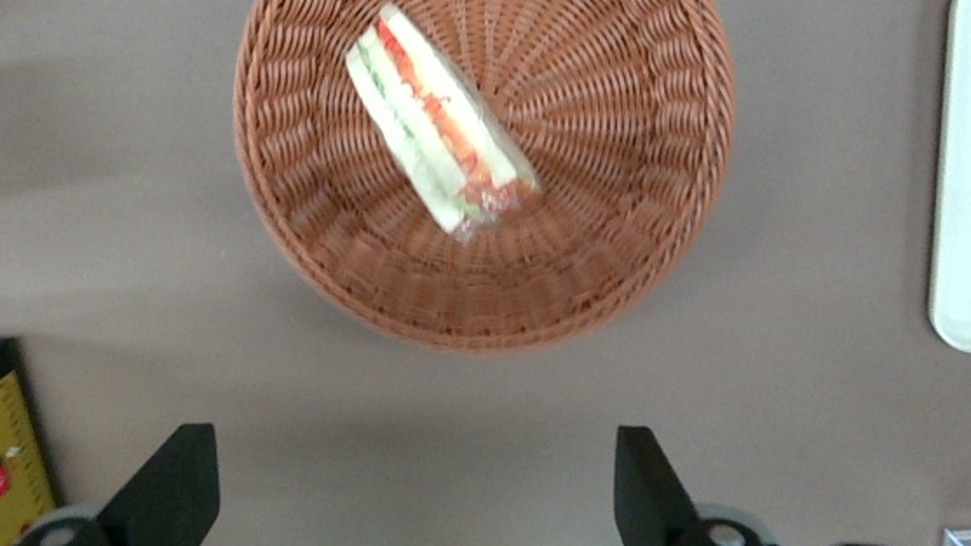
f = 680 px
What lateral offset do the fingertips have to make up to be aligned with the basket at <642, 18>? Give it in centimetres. right 11.8
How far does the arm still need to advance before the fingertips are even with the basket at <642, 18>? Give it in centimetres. 27.3
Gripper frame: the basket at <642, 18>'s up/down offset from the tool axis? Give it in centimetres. up 13.1
